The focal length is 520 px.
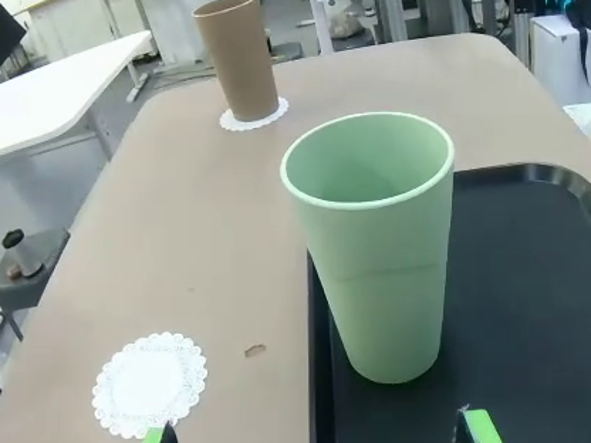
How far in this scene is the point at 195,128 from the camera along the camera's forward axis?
70.4 cm

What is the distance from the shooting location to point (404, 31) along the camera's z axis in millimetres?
2007

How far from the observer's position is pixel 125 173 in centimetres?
65.0

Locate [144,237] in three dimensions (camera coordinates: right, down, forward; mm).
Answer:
(-159, 16, 524)

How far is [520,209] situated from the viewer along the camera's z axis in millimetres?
428

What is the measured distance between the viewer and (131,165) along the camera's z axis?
0.664 meters

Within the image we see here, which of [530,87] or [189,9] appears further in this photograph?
[189,9]

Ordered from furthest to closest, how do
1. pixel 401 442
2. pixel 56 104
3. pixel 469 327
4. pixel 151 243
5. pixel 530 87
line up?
pixel 56 104 → pixel 530 87 → pixel 151 243 → pixel 469 327 → pixel 401 442

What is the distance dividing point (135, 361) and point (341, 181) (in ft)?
0.742

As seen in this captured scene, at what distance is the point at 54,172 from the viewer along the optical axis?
2944 millimetres

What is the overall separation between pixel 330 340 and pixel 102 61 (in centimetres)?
110.5

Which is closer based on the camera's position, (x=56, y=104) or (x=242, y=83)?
(x=242, y=83)

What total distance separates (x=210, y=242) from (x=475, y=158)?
281 mm

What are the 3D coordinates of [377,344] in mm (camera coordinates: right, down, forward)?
(48, 72, 294)

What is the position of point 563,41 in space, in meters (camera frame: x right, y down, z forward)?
(1.019, -0.703, 1.706)

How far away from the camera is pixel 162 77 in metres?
3.700

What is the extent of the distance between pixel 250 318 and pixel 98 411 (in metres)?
0.142

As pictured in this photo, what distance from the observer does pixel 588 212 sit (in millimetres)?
405

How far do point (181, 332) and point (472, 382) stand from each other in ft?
0.759

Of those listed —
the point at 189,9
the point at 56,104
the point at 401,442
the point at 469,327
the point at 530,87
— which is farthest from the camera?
the point at 189,9

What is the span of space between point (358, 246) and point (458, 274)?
182 mm

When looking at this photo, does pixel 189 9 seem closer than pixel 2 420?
No

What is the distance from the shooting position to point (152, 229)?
532 millimetres
